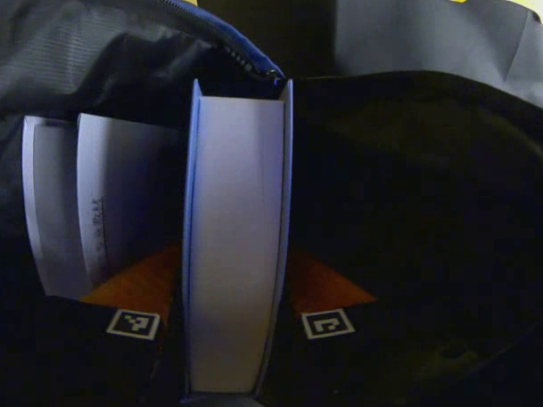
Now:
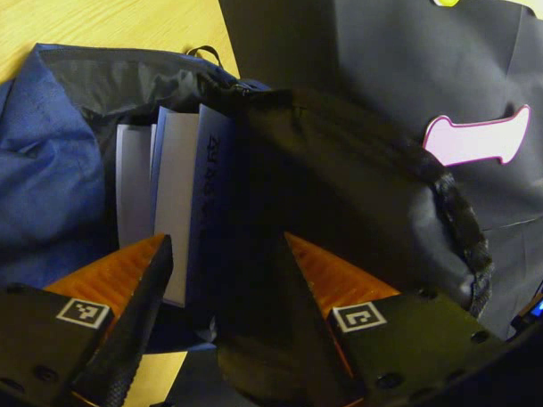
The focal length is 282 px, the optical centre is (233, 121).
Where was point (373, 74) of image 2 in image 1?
[368, 71]
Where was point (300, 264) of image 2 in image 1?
moved
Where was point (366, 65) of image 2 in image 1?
[362, 60]
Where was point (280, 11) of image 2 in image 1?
out of view
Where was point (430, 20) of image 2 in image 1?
[437, 14]
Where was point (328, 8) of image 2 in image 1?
out of view
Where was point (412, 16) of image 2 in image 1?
[419, 8]
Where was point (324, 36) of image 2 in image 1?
[318, 22]
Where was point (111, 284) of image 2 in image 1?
on the gripper
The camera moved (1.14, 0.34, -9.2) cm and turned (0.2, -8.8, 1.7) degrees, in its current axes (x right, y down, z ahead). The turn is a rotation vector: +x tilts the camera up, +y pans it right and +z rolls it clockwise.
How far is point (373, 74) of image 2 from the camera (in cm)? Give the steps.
In image 1: (368, 71)
Lens distortion: too large to triangulate
Depth by eye ≈ 42.9 cm
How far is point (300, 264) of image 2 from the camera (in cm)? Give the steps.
In image 1: it moved, so can't triangulate
Depth by eye ≈ 10.3 cm
